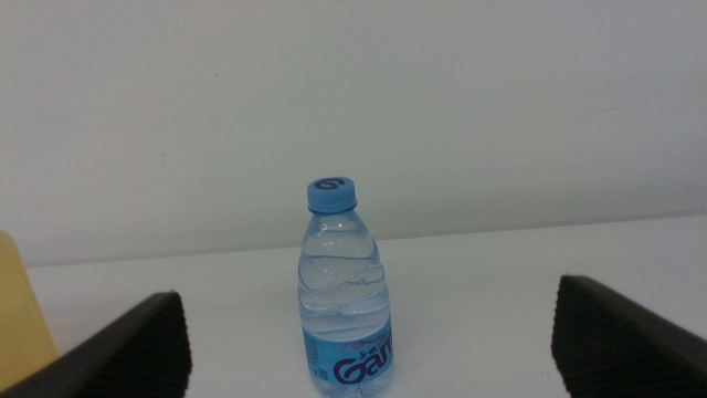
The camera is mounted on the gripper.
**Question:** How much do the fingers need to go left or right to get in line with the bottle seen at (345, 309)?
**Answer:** About 0.4 inches left, I think.

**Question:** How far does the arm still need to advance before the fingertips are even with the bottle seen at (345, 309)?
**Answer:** 7.0 inches ahead.

